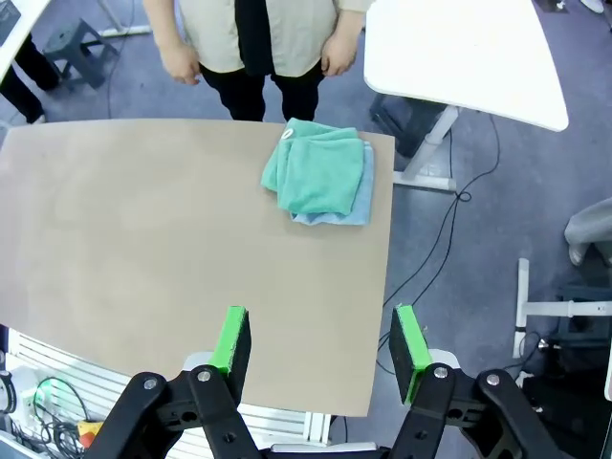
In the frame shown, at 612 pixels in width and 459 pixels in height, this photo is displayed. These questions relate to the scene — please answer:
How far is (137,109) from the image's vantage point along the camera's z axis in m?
1.761

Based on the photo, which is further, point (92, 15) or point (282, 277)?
point (92, 15)

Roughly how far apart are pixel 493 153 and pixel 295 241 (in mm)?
1492

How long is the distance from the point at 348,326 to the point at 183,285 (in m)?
0.348

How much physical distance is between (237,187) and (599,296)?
1.626 metres

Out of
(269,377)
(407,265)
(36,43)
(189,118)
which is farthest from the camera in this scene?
(36,43)

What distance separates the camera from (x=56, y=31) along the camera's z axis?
1444mm

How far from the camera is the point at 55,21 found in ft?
6.378

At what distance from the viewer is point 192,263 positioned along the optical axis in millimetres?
694

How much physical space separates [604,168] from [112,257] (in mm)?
2606

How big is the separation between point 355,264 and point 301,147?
26.0 cm

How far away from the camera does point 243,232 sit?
703 mm

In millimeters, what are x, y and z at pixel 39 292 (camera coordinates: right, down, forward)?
(-687, 145, 690)

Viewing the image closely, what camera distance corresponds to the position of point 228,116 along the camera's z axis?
5.647 feet

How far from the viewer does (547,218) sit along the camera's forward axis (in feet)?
5.229

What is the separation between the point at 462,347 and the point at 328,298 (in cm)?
115.9

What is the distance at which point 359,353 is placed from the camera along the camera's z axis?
65.2cm

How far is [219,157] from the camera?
73.7 centimetres

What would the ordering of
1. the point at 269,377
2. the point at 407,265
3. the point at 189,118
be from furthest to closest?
the point at 189,118 → the point at 407,265 → the point at 269,377

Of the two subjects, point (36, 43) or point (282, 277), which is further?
point (36, 43)

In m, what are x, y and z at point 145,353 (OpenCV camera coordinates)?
(-0.349, 0.253, 0.661)

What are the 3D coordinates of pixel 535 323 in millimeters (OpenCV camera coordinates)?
(1171, 455, 1484)

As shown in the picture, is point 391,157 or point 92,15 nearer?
point 391,157
